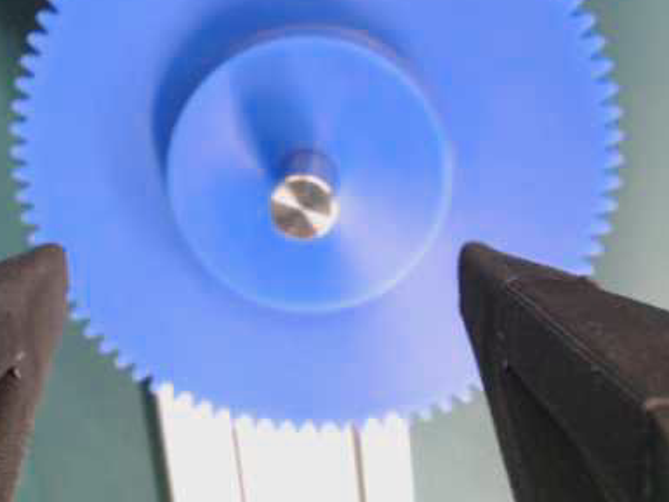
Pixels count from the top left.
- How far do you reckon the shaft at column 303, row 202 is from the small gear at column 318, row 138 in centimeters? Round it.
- 2 cm or so.
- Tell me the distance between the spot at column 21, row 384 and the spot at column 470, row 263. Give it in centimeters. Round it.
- Somewhere around 6 cm.
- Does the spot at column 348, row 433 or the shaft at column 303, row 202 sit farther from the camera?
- The spot at column 348, row 433 is the more distant one.
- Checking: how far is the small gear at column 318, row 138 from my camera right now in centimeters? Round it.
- Somewhere near 21 cm.
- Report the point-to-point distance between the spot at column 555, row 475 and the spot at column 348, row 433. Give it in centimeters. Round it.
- Around 16 cm, point to point.
